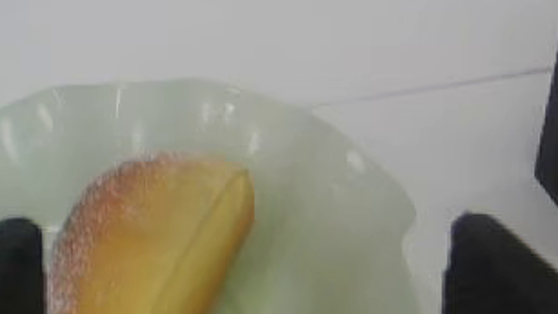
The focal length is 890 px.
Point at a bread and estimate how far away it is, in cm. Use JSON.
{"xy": [149, 238], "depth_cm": 31.4}
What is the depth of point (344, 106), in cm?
47.6
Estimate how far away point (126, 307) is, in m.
0.299
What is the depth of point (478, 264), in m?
0.103
